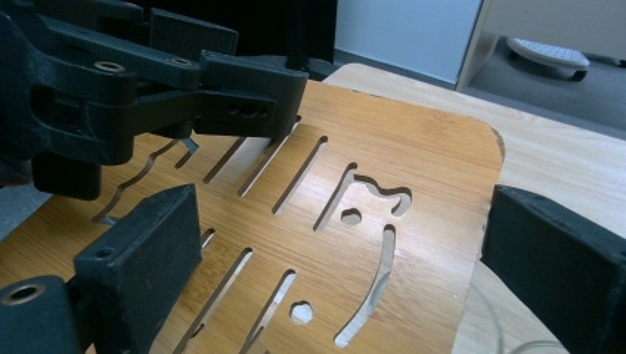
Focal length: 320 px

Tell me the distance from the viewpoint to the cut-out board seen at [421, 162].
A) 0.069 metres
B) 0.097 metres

B

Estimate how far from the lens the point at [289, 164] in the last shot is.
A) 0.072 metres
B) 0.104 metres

B

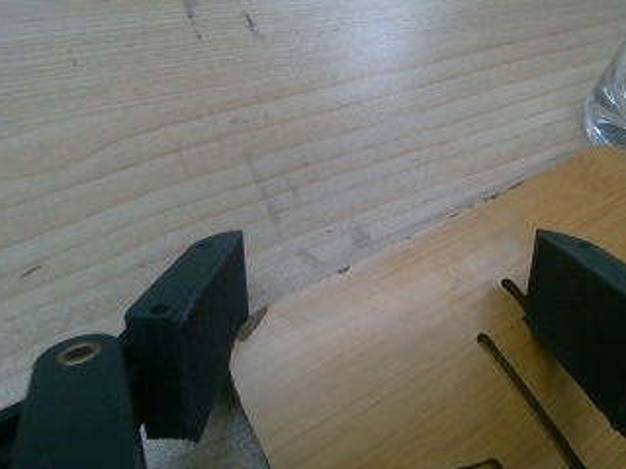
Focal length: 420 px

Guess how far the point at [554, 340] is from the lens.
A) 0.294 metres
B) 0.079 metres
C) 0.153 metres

B

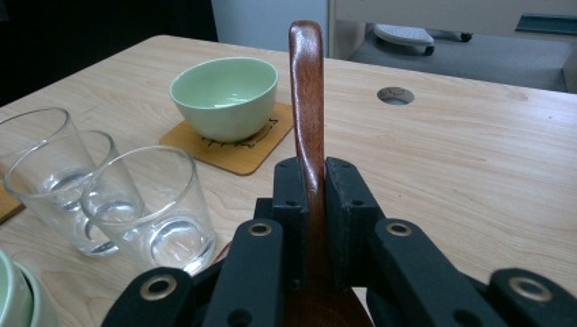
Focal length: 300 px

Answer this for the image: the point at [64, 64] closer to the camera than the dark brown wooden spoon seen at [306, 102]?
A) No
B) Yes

A

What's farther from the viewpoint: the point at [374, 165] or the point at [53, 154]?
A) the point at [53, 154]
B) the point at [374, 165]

B

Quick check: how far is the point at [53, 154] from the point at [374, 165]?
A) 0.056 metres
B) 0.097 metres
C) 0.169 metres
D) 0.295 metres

D

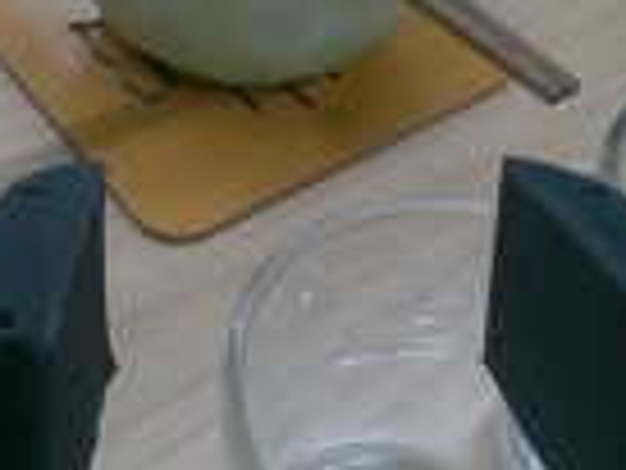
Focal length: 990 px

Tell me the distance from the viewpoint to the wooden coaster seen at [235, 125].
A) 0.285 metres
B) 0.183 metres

A

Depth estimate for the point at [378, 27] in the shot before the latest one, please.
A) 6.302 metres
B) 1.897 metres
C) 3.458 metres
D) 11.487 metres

B

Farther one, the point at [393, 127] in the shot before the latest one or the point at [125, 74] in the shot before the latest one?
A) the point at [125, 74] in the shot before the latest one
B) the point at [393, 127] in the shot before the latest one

A

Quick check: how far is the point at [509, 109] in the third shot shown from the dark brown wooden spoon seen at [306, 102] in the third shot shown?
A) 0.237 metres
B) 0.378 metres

B

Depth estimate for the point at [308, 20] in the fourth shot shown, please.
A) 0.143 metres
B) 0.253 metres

B

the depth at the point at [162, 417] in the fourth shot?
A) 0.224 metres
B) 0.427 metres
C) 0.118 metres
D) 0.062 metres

A

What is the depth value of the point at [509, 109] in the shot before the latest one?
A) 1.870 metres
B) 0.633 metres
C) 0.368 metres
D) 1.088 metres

C

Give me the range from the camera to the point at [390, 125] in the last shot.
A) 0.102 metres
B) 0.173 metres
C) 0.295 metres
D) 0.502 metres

C

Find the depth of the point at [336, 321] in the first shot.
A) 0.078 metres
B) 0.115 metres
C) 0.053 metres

A

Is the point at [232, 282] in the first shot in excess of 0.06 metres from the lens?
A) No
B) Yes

B

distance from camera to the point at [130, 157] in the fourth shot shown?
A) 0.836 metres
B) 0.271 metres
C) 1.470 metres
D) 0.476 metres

B

